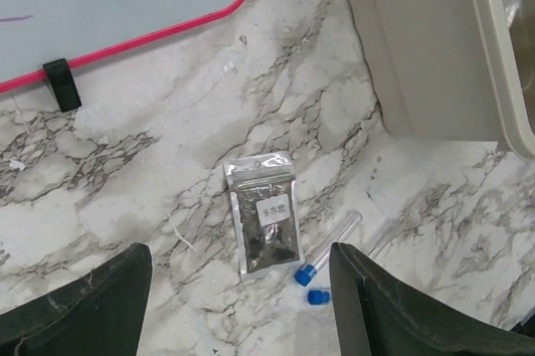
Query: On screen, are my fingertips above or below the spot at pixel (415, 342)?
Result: Above
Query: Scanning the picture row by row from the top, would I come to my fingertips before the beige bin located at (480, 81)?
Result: Nope
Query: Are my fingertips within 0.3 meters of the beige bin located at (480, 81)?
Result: Yep
